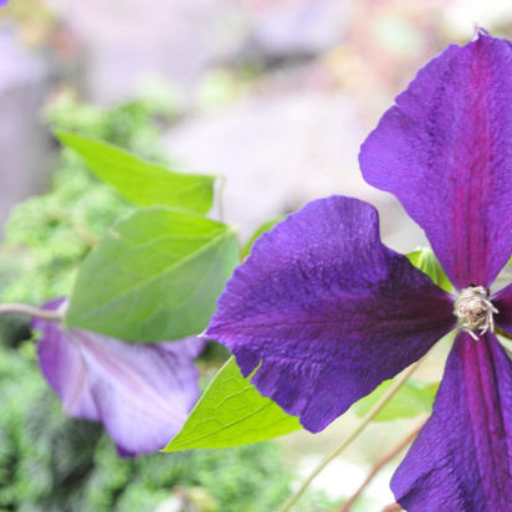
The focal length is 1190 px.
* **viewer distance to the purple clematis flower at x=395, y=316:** 0.261 m.
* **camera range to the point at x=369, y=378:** 0.255 m.
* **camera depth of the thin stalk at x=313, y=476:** 0.295 m.
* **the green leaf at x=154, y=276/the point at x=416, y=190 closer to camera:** The point at x=416, y=190.
